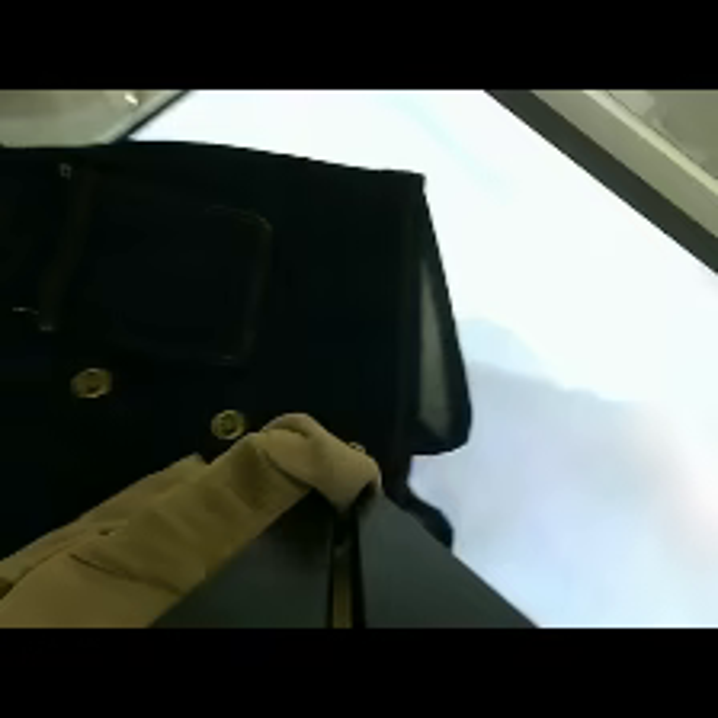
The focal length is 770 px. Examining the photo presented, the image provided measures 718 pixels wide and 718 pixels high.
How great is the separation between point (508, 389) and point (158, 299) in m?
0.288

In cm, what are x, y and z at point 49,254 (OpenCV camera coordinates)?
(-19.4, -8.0, 52.6)

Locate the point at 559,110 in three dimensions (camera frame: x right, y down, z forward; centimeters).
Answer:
(23.0, -26.8, 78.7)

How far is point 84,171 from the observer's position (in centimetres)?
55.5

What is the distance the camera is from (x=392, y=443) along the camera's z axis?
52.5 centimetres

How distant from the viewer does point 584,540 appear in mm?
590

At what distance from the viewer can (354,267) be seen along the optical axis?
0.598 meters

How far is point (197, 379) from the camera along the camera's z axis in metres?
0.512

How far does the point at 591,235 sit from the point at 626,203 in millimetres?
69

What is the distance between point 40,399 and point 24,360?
0.029 metres

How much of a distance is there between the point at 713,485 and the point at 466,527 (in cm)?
23.8

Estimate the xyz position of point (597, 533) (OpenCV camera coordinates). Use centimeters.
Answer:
(20.4, 12.6, 59.6)

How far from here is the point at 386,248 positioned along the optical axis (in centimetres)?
61.8

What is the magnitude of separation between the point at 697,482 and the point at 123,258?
0.495 meters

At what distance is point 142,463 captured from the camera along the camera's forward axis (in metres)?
0.480

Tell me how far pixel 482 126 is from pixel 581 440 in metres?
0.325

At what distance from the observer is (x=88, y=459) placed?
473 mm

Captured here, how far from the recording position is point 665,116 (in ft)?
2.679
